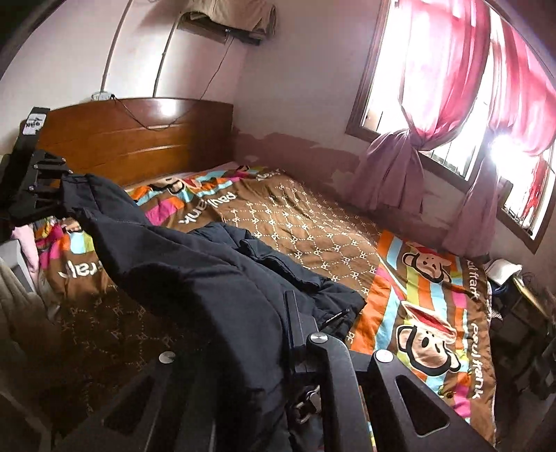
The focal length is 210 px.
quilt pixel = (312,222)
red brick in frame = false
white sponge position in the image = not in frame
